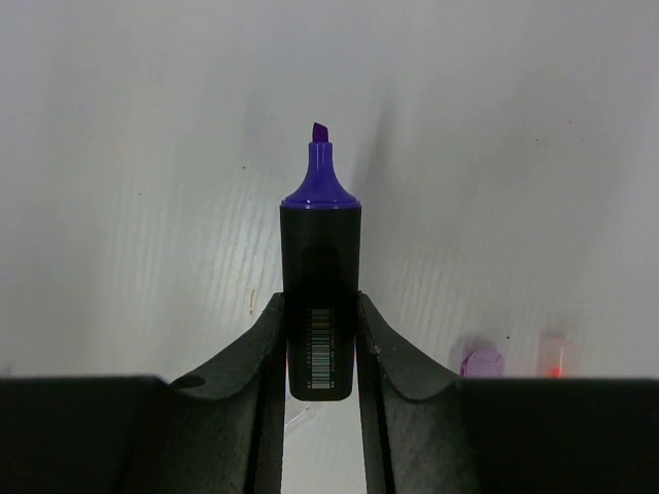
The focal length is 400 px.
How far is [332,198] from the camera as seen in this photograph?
13.0 cm

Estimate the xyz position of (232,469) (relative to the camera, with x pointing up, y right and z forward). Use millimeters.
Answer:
(-34, -15, 61)

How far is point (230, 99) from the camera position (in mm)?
200

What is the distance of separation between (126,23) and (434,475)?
23.7 cm

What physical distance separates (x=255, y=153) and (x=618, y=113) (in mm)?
171

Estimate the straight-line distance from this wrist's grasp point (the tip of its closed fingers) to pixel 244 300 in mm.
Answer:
72

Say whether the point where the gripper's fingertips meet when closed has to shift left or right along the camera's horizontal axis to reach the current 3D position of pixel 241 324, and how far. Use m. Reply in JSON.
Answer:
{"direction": "left", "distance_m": 0.043}

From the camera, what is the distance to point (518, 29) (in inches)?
7.25

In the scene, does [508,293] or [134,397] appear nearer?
[134,397]

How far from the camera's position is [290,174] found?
20.0cm

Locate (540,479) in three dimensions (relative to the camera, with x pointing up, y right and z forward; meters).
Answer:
(-0.017, 0.016, 0.030)

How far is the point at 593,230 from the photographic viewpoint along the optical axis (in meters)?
0.19

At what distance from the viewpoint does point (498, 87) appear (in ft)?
0.61

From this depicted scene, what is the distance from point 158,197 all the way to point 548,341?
20.9 cm

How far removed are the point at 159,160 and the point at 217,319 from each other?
0.288 feet

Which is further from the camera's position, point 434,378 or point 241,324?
point 241,324

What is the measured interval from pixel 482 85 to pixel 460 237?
7.2 centimetres

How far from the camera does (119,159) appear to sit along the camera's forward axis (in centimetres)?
20.8

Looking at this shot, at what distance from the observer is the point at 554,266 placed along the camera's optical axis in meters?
0.19

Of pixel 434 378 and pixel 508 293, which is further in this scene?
pixel 508 293

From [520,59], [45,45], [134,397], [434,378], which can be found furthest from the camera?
[45,45]

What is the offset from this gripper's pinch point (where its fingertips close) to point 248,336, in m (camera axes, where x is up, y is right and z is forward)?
(-0.002, -0.018, -0.045)

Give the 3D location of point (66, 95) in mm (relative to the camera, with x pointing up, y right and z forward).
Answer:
(80, -136, 208)

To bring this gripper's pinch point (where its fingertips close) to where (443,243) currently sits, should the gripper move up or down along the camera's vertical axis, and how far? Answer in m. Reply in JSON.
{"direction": "up", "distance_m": 0.023}

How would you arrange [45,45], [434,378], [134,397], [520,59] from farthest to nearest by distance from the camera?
[45,45]
[520,59]
[434,378]
[134,397]

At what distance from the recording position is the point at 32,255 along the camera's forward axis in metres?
0.22

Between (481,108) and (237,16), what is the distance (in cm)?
12.6
